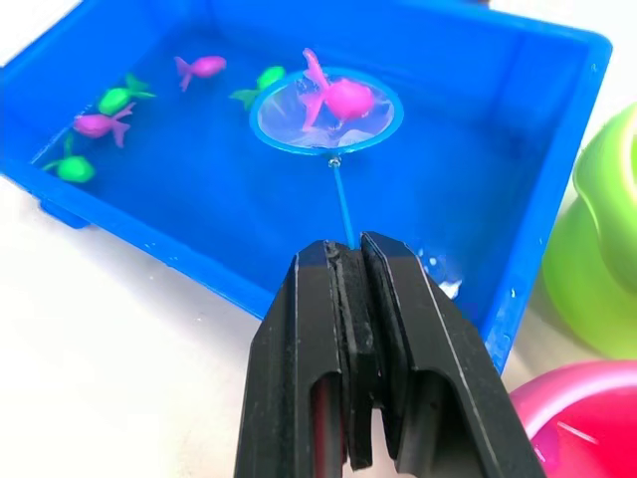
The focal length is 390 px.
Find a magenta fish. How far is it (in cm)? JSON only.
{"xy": [90, 124], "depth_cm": 26.2}
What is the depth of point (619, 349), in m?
0.181
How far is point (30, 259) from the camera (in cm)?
25.6
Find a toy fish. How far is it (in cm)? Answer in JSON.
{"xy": [115, 99], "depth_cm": 27.2}
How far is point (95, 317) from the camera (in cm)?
23.5
